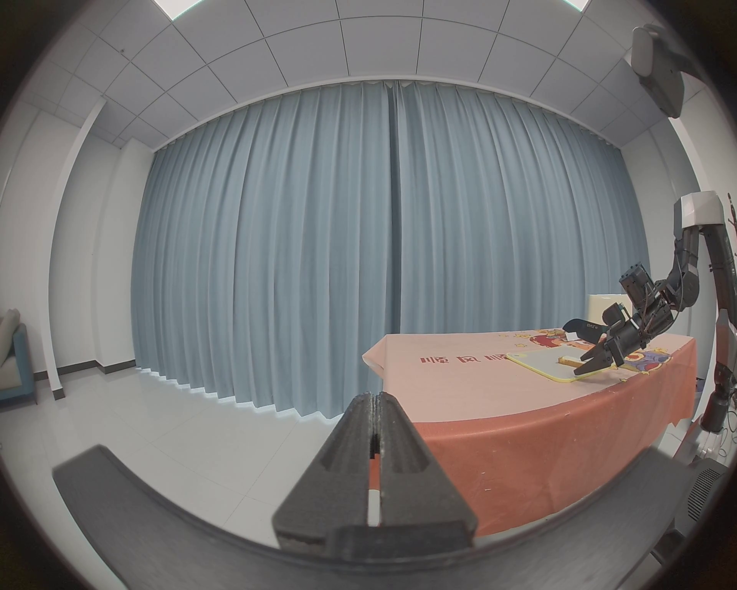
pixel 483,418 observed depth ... 20.3 centimetres
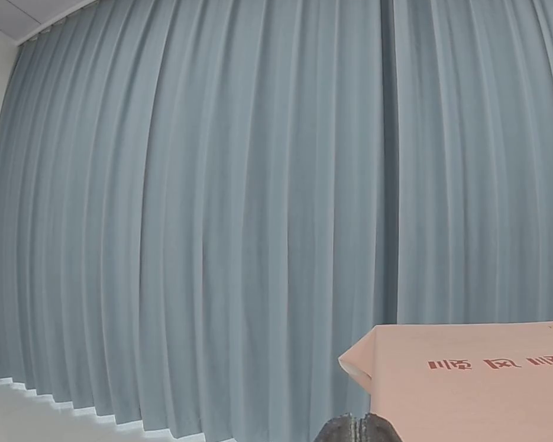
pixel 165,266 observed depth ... 145.1 centimetres
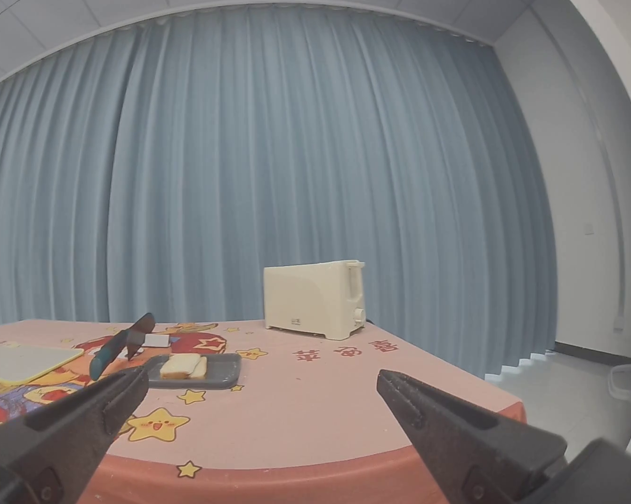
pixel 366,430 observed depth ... 20.0 centimetres
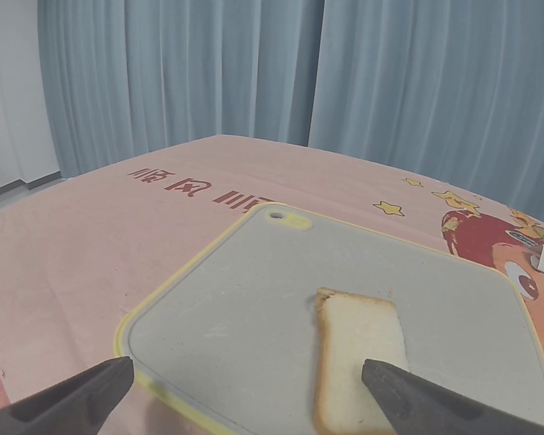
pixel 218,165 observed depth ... 36.7 centimetres
